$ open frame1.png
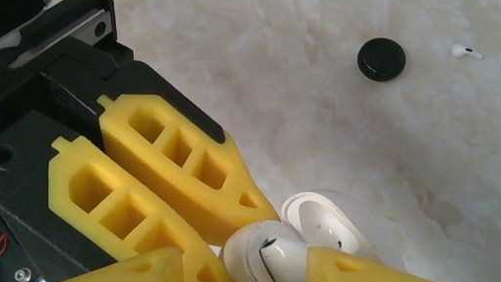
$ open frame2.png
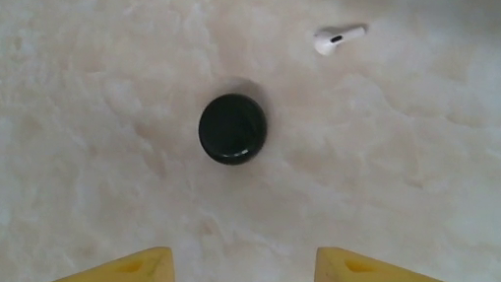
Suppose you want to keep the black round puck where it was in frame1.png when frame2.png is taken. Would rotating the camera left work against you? no
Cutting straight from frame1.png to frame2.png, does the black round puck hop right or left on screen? left
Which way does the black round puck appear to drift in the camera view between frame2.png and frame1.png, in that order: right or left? right
